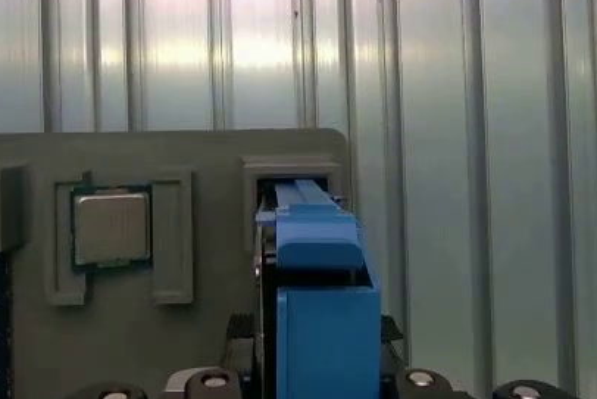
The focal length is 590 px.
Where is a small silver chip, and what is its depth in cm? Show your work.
Position in the image: (112, 218)
Opposite edges: (74, 228), (149, 228)
Apparent span = 149 − 74 = 75 px
Real span ≈ 3.2 cm
Depth = focal length × real span ÷ apparent span = 590 × 3.2 ÷ 75 = 25.2 cm
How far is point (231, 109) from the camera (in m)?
0.277
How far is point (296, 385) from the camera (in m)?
0.113
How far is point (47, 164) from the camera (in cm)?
26.3
